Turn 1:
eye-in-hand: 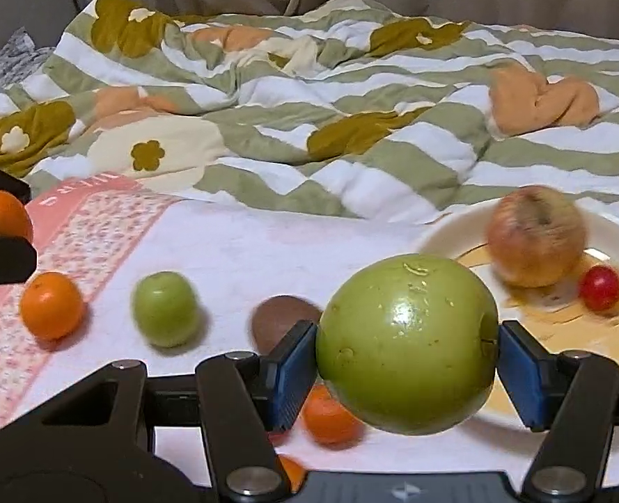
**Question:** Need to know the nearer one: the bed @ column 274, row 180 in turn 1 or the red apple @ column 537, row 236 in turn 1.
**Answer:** red apple

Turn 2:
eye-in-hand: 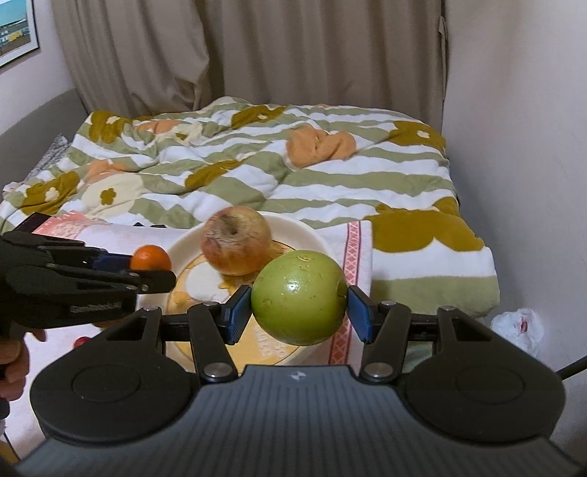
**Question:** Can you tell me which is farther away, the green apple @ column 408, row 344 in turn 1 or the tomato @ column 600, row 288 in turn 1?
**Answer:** tomato

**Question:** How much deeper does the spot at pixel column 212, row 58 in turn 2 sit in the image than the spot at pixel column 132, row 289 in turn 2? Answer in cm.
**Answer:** 99.3

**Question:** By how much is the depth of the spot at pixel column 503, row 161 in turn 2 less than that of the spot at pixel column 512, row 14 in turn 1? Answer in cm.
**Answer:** 67.0

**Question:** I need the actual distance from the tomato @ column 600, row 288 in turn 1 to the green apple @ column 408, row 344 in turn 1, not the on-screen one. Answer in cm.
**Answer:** 25.7

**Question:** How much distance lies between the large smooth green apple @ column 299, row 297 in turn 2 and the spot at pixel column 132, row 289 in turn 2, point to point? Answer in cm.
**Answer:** 10.4

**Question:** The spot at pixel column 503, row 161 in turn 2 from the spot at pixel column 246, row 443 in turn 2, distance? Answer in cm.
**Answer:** 83.4

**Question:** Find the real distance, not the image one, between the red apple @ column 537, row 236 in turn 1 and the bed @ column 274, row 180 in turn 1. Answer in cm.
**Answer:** 57.0

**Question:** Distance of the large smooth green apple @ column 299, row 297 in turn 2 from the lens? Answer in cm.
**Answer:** 11.5

